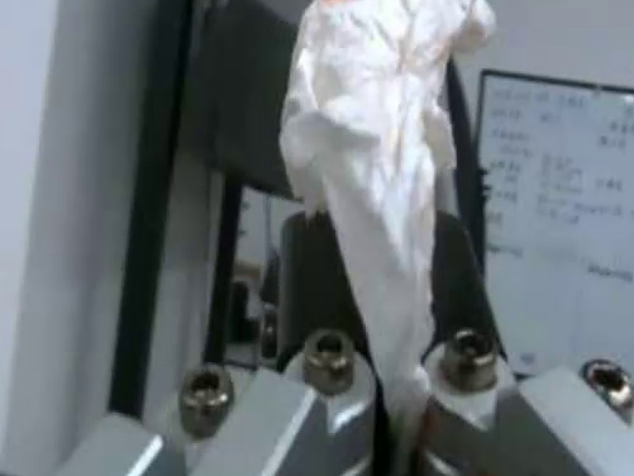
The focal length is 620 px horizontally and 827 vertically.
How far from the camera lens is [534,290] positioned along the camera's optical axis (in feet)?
8.784

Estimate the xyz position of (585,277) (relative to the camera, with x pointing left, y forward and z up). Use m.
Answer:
(-1.148, 2.657, -0.125)

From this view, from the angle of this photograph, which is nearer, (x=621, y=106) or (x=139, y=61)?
(x=139, y=61)

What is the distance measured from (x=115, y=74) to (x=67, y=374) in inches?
12.92

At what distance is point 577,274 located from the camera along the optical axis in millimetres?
2660

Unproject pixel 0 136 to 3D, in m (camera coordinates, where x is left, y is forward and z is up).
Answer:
(0.380, 0.727, 0.092)

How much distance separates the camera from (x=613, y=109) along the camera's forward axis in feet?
8.580

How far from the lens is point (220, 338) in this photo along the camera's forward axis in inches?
54.95

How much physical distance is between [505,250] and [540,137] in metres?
0.393

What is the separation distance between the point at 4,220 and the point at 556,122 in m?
2.393

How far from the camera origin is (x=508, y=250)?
105.66 inches

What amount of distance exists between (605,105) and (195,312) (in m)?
2.044

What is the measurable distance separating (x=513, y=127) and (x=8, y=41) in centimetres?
228.5

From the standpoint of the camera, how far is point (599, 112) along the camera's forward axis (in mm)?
2620

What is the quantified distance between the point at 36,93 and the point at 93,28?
0.391ft

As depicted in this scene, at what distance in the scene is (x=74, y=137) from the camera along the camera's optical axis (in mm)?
799

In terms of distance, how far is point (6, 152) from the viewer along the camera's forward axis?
72.6cm

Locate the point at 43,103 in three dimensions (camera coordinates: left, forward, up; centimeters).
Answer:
(32.8, 72.6, 12.2)

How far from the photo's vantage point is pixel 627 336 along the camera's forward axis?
2640mm
